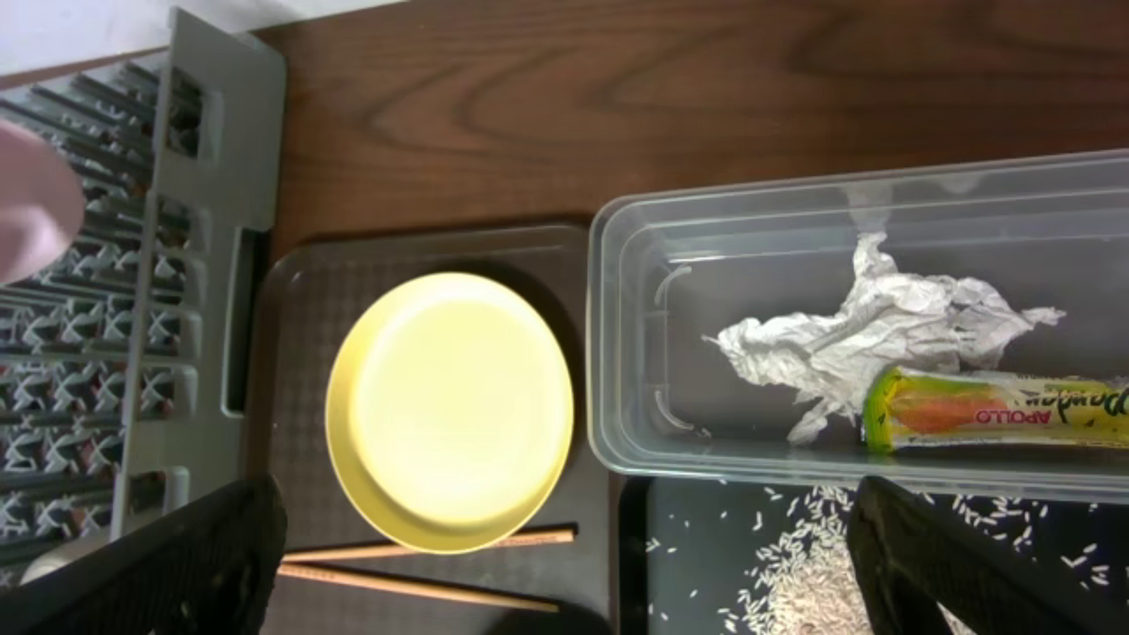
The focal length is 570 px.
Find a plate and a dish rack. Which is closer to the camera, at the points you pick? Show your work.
Plate: pixel (448, 399), depth ≈ 40.4 cm
Dish rack: pixel (89, 323), depth ≈ 50.6 cm
Compare the depths: 40.4 < 50.6
Closer to the camera: plate
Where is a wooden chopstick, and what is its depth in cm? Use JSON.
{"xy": [426, 590], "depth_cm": 38.9}
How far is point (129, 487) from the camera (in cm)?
36.5
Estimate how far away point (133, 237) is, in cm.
49.4
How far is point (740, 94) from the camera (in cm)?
37.4
